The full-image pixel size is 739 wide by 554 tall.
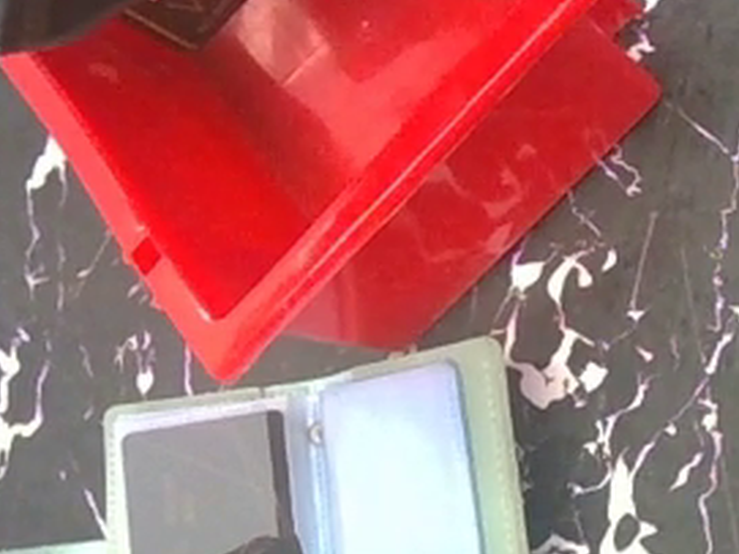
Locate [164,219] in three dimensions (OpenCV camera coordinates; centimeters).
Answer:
(-4.5, -1.2, 29.5)

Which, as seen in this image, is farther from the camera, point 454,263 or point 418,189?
point 454,263

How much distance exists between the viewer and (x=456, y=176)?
0.278 meters

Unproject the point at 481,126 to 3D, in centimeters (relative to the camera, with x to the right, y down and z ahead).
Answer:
(2.5, -3.3, 26.8)

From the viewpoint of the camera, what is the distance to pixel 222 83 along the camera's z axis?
1.259ft

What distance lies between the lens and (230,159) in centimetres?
35.5

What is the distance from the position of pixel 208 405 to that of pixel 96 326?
0.203 ft

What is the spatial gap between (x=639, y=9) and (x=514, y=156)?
62mm

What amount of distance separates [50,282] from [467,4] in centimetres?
16.6

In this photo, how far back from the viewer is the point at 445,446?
0.290 meters

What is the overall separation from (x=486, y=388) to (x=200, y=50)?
0.533 ft

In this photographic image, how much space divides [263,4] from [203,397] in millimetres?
119

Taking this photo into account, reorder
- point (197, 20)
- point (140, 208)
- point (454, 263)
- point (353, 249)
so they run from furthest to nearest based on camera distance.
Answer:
point (197, 20), point (454, 263), point (140, 208), point (353, 249)

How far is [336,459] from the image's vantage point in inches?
12.92

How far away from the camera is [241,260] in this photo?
306 millimetres

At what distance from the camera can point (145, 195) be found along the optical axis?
0.976ft

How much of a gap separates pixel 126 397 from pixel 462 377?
140mm

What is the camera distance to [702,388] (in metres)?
0.289

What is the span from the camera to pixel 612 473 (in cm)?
29.9

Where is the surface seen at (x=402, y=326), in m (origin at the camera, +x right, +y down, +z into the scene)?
(0.010, 0.013, 0.324)

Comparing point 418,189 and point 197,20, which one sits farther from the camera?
point 197,20

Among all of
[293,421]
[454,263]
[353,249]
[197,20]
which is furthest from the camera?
[197,20]
